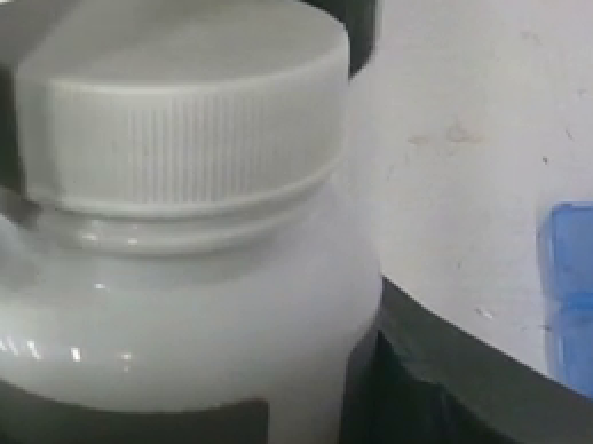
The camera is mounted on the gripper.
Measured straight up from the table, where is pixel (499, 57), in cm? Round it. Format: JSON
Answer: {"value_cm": 0}
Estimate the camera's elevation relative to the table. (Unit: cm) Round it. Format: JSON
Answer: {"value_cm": 29}
